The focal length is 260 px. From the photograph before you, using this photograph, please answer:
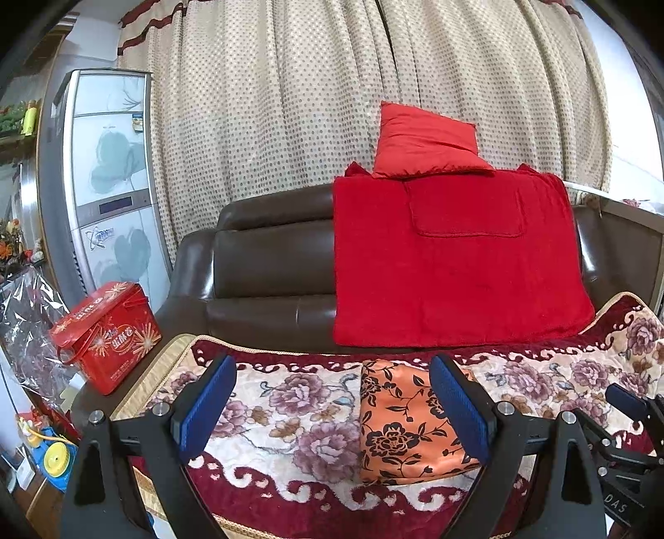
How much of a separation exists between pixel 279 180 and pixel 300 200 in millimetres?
223

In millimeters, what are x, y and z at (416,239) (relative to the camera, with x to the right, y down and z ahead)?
(247, -130, 702)

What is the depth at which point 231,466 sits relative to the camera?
0.345 metres

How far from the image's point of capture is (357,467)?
1.076 ft

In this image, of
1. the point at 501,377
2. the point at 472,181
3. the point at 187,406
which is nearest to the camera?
the point at 187,406

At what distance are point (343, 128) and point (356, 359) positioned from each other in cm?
82.9

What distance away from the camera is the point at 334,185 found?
0.775 m

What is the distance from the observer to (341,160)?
910mm

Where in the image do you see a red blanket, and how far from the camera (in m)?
[452,261], 0.662 m

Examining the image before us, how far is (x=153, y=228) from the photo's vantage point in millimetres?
973

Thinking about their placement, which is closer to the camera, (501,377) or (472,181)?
(501,377)

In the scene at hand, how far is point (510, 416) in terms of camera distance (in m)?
0.061

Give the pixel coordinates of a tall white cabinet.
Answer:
(111, 187)

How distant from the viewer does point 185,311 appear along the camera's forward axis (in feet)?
2.673

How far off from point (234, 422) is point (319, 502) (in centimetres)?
25.7

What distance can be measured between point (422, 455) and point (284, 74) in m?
1.231

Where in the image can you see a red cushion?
(428,141)

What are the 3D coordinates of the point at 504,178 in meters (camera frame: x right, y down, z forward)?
(0.571, -0.350, 0.644)

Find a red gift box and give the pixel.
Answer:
[107,336]

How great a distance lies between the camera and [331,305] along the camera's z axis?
708 millimetres

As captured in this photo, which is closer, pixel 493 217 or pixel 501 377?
pixel 501 377
